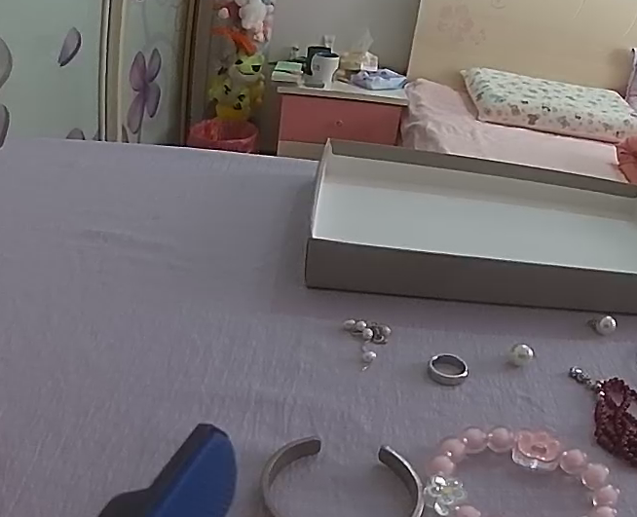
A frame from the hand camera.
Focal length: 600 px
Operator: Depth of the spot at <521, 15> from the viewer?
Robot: about 2145mm
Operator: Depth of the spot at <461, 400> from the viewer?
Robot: about 300mm
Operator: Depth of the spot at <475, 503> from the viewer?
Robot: about 236mm
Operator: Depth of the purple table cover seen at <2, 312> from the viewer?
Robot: about 335mm
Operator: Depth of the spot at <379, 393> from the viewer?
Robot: about 302mm
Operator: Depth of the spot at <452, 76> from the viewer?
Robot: about 2274mm
